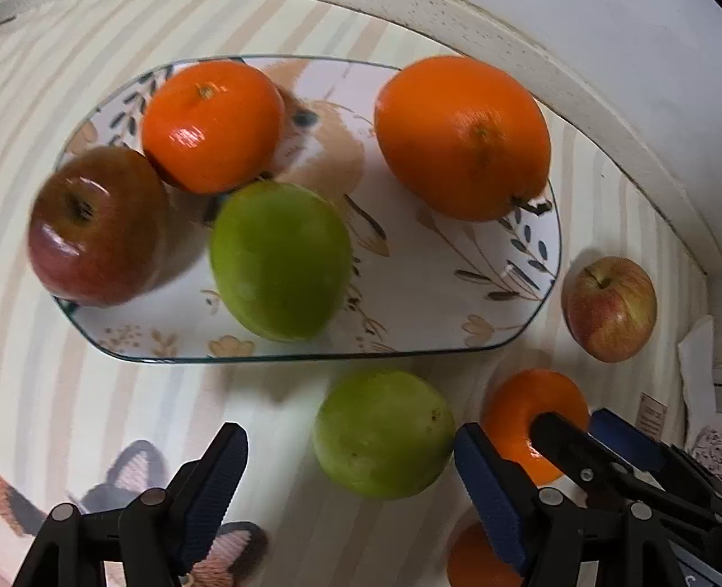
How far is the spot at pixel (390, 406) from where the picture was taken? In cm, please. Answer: Estimated at 11.0 cm.
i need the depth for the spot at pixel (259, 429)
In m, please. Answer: I'd estimate 0.148 m.
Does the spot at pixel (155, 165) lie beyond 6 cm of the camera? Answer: Yes.
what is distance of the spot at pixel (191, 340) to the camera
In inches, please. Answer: I'd estimate 5.0 in.
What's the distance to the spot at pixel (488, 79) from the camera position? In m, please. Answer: Depth: 0.113 m.
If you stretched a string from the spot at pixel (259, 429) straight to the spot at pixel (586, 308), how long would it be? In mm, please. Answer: approx 193 mm
